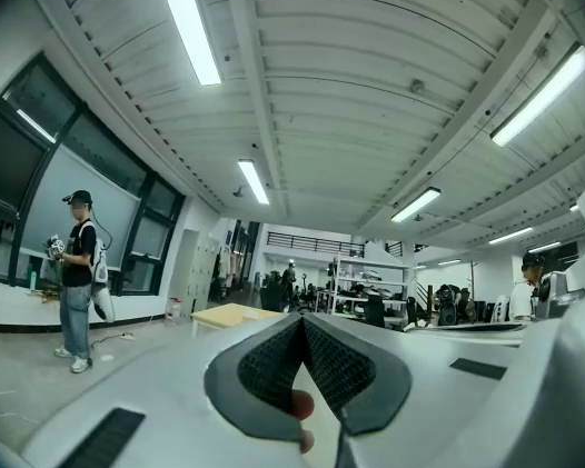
Input: Which is further into the scene, the point at <162, 215> or the point at <452, 195>?
a: the point at <452, 195> b: the point at <162, 215>
Output: b
Input: Tell me how far into the scene the point at <323, 238> sits, measured from the camera.
a: 3.4 meters b: 6.1 meters c: 1.9 meters
Output: b
Input: Which is the more distant of the point at <176, 278> and the point at <194, 155>?
a: the point at <194, 155> b: the point at <176, 278>
Output: b
Input: How far off is the point at <413, 190> from whoever took this picture?
a: 4.0 meters b: 2.2 meters
Output: b
Input: Using depth, how far is the point at <194, 155> from the point at <452, 195>?
a: 2.8 meters b: 1.9 meters c: 4.2 meters
Output: c
Input: What's the depth to the point at <377, 324>?
a: 1.4 meters b: 2.6 meters
Output: b
